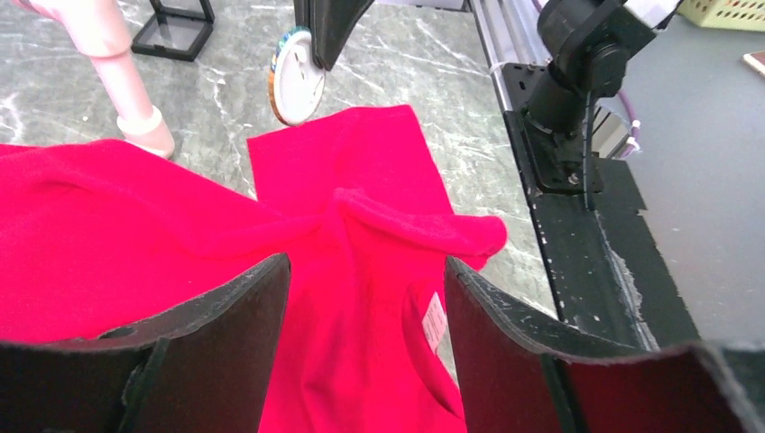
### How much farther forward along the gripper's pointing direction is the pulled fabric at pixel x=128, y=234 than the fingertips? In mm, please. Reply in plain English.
Roughly 97 millimetres.

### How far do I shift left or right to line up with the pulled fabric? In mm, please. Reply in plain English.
Roughly 191 millimetres left.

